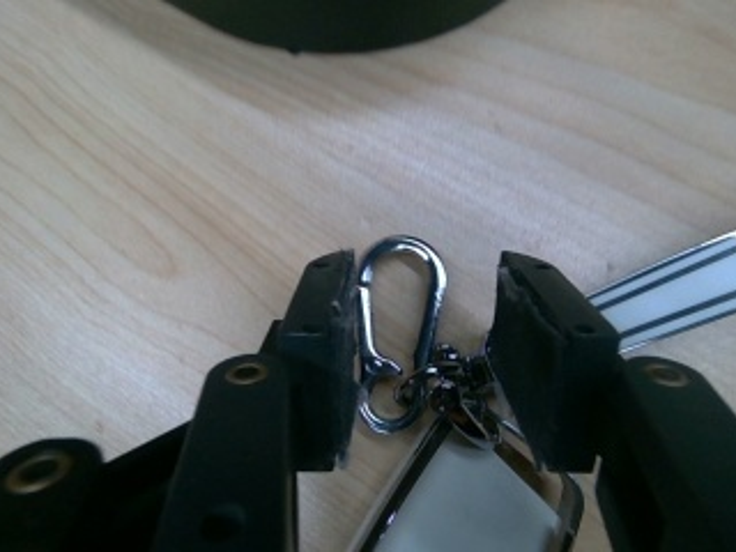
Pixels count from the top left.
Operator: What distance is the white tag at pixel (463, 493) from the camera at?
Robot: About 10.9 cm.
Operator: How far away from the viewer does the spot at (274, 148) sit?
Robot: Around 13.2 cm.
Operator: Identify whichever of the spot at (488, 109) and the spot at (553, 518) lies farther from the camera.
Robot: The spot at (488, 109) is the more distant one.
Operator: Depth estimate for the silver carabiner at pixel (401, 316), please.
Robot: 12.2 cm or so.
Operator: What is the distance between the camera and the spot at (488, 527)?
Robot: Its depth is about 10.7 cm.
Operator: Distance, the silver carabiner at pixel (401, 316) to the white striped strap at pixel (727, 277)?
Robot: ~8.1 cm
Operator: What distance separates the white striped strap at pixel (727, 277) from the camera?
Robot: Depth: 11.9 cm.
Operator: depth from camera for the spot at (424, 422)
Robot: Close to 11.7 cm.
